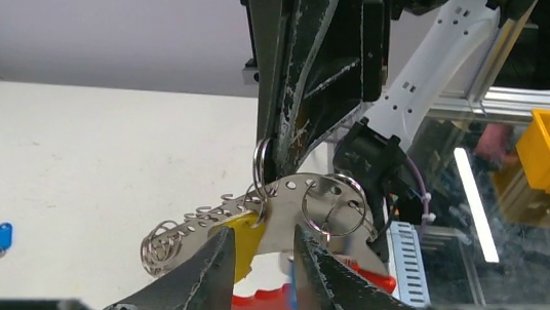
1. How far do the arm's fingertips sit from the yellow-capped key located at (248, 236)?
1.0 cm in a straight line.
